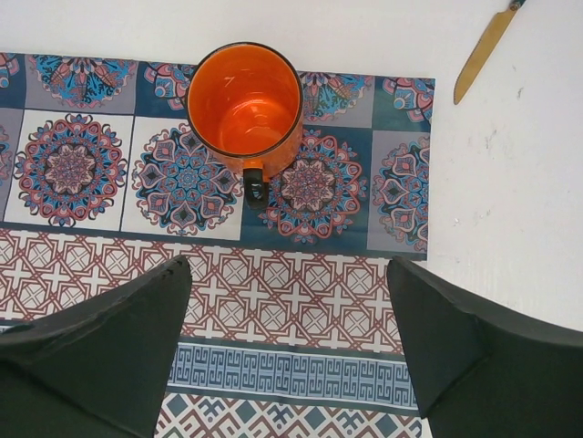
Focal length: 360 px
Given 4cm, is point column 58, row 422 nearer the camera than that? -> No
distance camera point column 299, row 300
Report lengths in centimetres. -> Approximately 32.2cm
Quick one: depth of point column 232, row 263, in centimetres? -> Approximately 32.8cm
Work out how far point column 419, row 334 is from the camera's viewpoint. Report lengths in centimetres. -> Approximately 11.3cm
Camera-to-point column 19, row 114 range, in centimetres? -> Approximately 35.3cm
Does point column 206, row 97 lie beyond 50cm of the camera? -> No
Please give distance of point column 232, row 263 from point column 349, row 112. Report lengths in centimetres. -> Approximately 18.1cm
